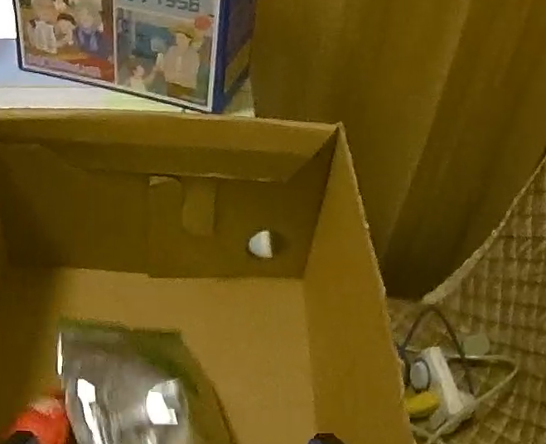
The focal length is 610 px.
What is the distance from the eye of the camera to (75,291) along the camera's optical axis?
38.9 centimetres

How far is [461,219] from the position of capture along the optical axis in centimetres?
91.7

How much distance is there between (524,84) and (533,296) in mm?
271

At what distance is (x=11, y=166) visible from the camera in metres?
0.34

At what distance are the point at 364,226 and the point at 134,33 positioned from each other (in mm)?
337

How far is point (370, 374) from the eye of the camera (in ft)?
0.84

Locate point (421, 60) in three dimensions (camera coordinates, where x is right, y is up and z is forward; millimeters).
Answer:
(183, 197, 727)

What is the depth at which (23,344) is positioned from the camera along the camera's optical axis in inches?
13.88

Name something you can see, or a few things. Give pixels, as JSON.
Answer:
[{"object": "corrugated cardboard box", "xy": [329, 254]}]

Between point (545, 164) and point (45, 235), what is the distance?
1.965ft

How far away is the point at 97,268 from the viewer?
0.40 metres

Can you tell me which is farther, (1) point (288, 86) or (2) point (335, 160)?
(1) point (288, 86)

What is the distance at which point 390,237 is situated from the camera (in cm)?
92.8

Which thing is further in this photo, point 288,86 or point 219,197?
point 288,86

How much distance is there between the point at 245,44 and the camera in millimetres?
574

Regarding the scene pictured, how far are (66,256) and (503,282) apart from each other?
1.953ft

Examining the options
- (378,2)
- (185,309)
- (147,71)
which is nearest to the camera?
(185,309)

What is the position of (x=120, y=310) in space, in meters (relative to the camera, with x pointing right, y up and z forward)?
(-0.096, -0.056, 0.385)
